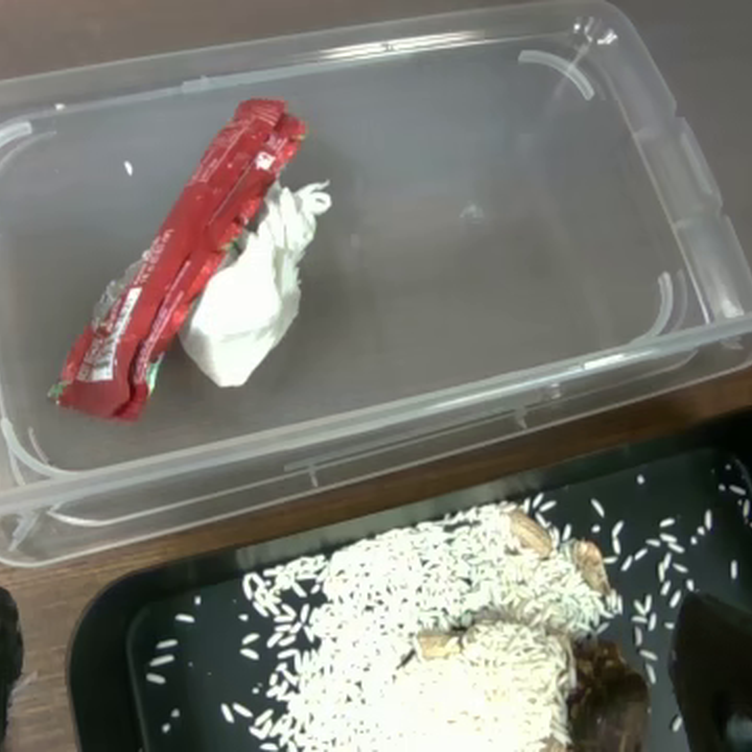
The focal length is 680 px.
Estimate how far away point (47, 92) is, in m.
0.271
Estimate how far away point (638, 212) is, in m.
0.294
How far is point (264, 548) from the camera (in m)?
0.227
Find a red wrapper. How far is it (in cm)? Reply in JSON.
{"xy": [145, 306], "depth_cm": 21.4}
